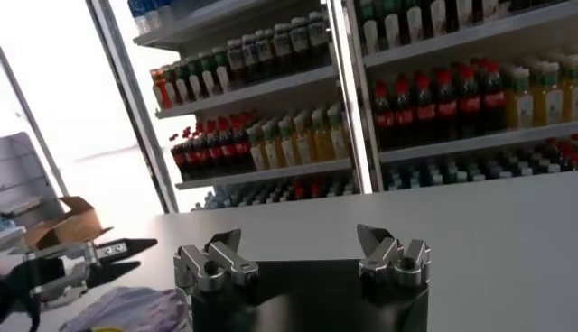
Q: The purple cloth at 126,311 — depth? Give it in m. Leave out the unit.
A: 0.470
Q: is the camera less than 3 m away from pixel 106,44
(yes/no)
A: Yes.
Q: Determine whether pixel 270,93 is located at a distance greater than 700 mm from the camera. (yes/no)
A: Yes.
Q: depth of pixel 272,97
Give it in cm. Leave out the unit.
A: 154.3
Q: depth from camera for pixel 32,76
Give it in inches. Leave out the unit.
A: 96.9
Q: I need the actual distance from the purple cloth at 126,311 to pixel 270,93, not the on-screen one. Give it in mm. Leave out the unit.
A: 1234
